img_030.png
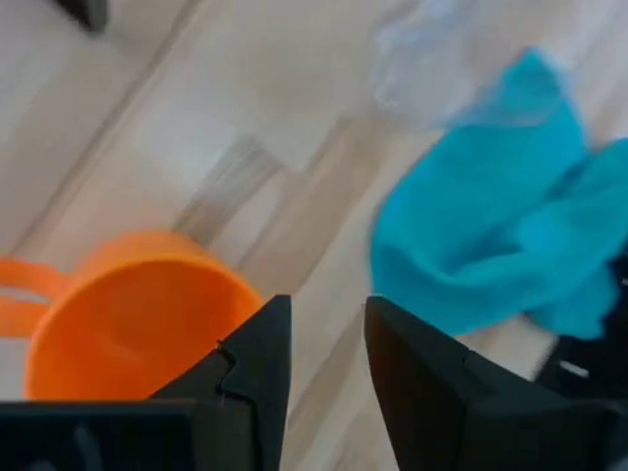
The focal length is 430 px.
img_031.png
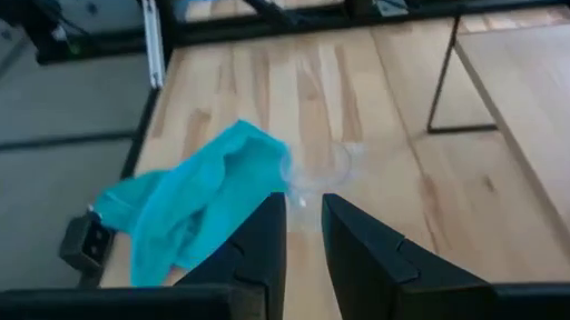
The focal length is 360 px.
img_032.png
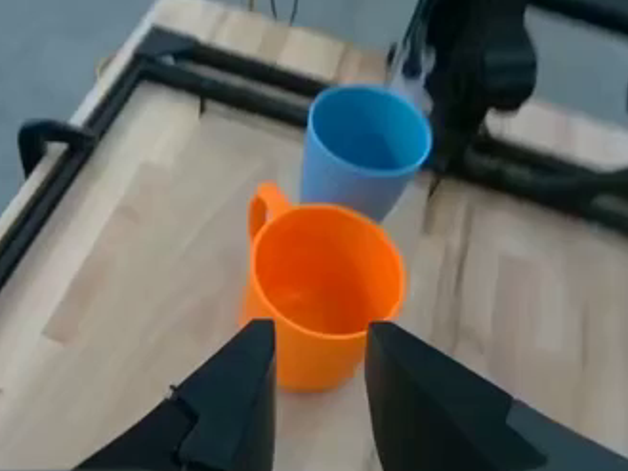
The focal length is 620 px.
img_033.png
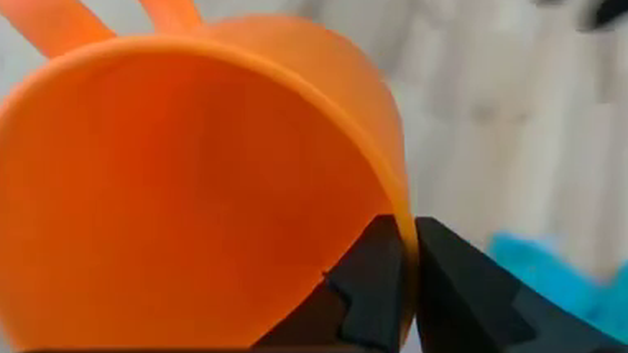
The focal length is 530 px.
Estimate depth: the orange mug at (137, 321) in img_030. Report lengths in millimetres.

~215 mm

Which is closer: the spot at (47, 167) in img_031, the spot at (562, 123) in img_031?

the spot at (562, 123) in img_031

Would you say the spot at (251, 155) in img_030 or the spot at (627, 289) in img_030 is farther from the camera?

the spot at (627, 289) in img_030

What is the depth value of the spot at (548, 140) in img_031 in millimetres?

~277 mm

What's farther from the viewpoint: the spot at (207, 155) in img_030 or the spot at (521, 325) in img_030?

the spot at (521, 325) in img_030

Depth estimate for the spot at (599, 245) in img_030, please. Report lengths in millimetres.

~324 mm

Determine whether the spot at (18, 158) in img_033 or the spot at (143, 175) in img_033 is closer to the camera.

the spot at (18, 158) in img_033

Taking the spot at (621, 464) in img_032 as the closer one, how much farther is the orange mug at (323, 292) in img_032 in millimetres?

~437 mm

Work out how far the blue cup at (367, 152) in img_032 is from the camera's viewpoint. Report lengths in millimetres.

~442 mm

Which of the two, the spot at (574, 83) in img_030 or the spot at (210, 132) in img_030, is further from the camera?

the spot at (574, 83) in img_030

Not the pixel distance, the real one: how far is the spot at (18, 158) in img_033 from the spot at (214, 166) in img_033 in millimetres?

~55 mm

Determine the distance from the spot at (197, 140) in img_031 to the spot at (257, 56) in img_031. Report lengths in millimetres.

~218 mm

